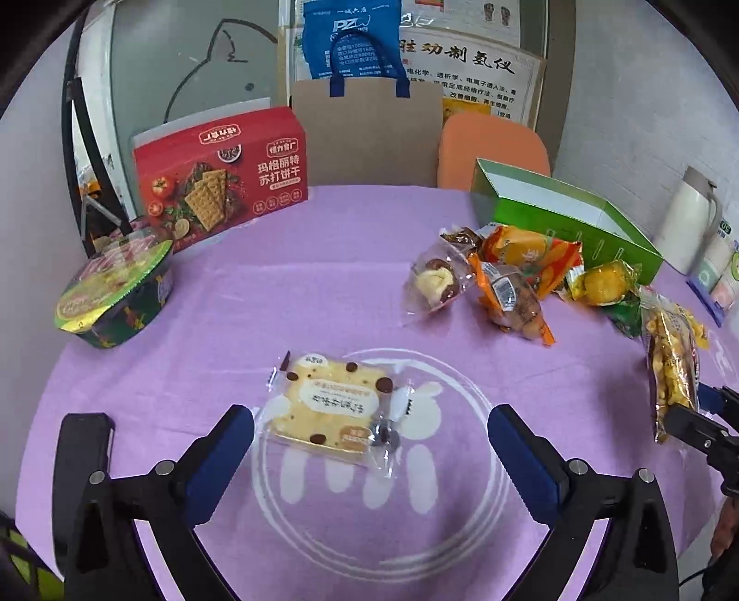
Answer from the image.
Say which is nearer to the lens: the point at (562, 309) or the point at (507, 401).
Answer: the point at (507, 401)
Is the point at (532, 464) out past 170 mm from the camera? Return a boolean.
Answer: false
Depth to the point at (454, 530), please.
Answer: ~117 mm
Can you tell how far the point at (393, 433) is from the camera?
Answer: ~158 mm
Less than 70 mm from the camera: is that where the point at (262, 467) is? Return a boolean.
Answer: false
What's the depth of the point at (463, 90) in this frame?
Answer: ~719 mm
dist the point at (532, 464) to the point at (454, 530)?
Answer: ~80 mm
